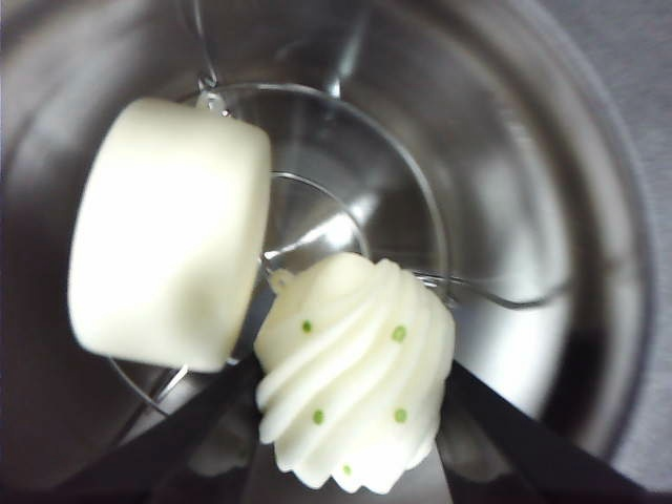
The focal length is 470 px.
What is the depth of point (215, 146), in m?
0.100
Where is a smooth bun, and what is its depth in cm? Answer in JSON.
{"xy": [169, 236], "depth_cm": 9.5}
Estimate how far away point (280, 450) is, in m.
0.103
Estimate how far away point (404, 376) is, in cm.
9.8
